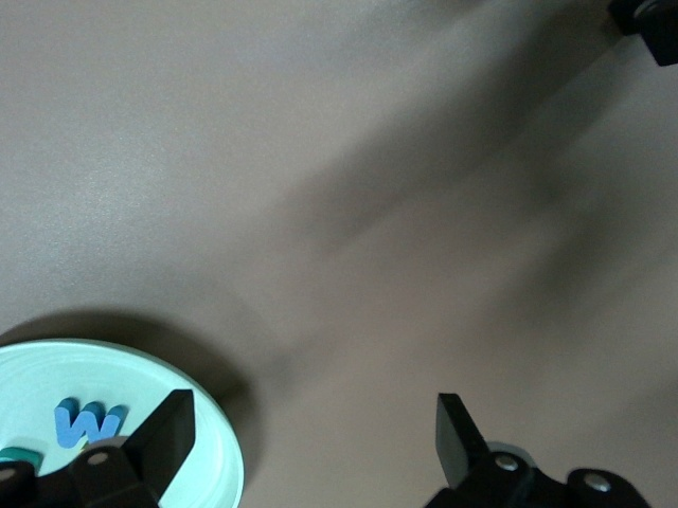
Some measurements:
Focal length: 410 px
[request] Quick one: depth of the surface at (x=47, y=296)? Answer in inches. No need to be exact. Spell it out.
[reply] nine inches
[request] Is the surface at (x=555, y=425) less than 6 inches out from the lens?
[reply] no
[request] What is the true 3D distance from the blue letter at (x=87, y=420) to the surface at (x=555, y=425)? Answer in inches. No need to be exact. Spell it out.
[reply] fourteen inches
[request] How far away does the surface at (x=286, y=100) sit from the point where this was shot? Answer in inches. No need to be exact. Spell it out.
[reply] nine inches
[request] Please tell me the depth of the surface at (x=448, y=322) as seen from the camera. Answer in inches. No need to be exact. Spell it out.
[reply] eleven inches
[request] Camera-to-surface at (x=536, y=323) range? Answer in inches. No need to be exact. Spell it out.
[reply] twelve inches
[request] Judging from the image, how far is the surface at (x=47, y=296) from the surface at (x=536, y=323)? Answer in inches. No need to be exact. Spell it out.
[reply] thirteen inches
